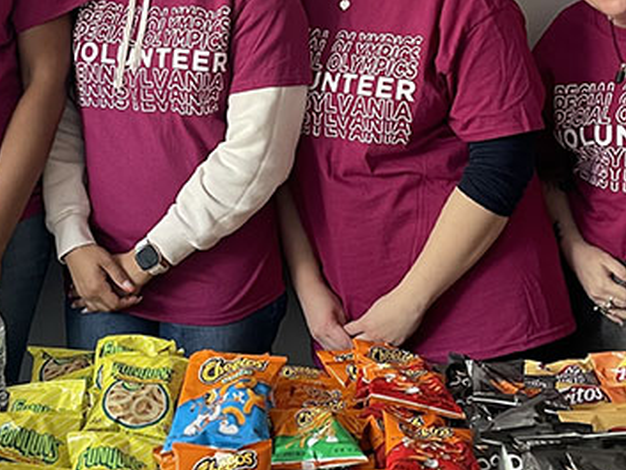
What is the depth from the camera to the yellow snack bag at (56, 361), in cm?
200.8
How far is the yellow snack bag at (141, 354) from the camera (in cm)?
198.4
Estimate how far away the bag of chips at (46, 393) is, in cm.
182.0
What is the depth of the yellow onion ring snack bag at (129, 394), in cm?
178.6
